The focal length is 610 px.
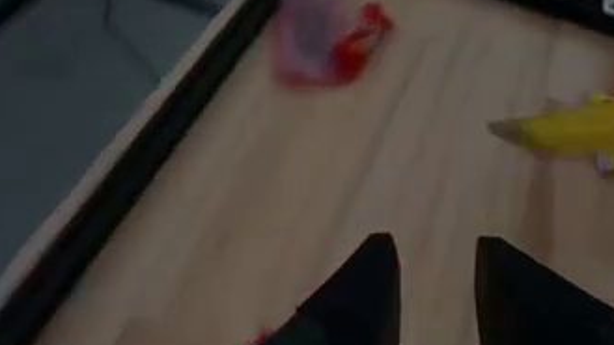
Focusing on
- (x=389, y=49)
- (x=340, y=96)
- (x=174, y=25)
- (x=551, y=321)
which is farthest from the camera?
(x=174, y=25)

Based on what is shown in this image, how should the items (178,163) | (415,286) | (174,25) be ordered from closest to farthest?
(415,286) < (178,163) < (174,25)

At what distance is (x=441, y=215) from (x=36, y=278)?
25.3cm

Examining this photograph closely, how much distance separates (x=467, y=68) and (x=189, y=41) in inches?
53.34

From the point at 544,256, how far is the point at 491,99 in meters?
0.149

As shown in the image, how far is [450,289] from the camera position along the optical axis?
0.383m

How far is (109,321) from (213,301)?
0.058 m

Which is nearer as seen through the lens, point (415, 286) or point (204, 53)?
point (415, 286)

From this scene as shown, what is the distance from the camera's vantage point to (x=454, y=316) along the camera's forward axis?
372mm

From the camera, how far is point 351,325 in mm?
71

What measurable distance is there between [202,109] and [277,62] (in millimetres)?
78

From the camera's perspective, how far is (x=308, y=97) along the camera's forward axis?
0.478 m

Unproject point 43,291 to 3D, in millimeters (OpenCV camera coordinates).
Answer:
(-145, 67, 361)

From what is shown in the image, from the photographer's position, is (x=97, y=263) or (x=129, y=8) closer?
(x=97, y=263)

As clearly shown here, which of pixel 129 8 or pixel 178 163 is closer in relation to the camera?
pixel 178 163

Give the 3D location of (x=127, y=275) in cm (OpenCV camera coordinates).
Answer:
(-10.5, 6.1, 38.0)

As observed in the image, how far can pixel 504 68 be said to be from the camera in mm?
515

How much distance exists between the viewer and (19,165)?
146.3 cm

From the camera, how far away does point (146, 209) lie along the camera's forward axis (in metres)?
0.409

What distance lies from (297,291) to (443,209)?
0.393 ft

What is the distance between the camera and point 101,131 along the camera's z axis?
1.539 metres

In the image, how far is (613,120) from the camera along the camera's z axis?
462 mm

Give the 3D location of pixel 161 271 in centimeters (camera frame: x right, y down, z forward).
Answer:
(-8.6, 6.0, 38.2)
